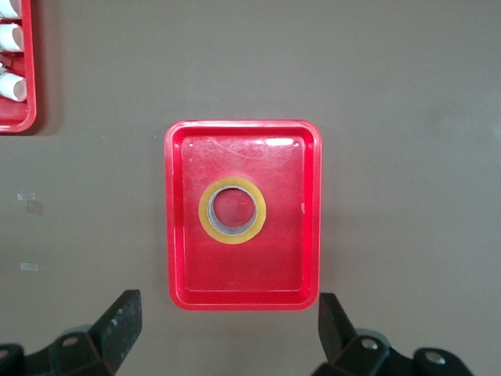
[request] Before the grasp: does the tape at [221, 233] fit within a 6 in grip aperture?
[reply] Yes.
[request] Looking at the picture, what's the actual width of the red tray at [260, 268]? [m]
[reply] Approx. 0.265 m.
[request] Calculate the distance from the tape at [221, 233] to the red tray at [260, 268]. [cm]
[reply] Approx. 11.2 cm.
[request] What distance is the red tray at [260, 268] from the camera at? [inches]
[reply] Approx. 21.9 in.
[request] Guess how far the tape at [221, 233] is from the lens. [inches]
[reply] Approx. 19.8 in.
